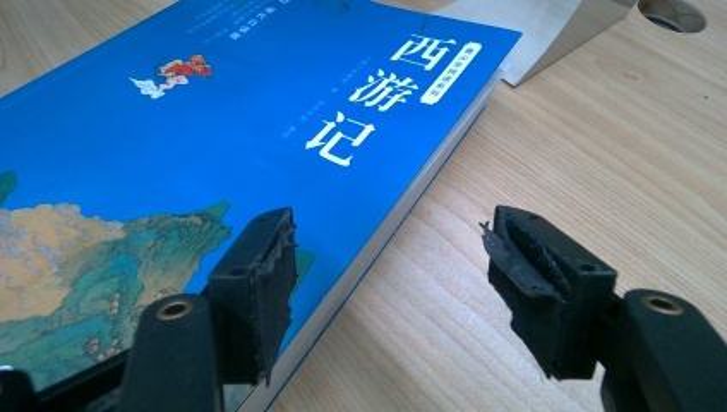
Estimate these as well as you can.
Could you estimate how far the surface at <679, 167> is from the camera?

20.3 centimetres.

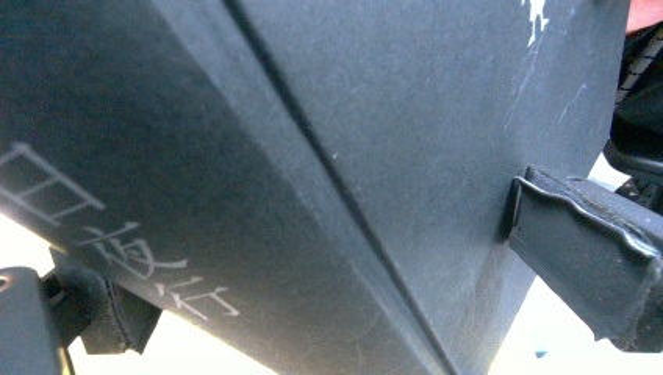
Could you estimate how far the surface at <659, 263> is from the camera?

6.0 centimetres.

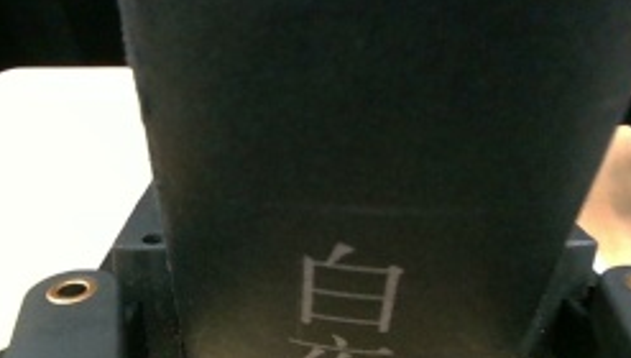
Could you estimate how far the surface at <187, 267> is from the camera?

6.4 centimetres.

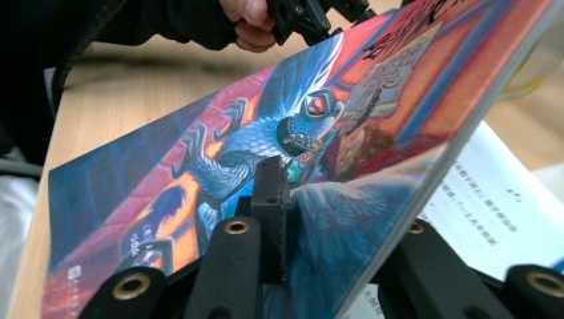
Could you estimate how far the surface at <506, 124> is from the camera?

28.0 centimetres.

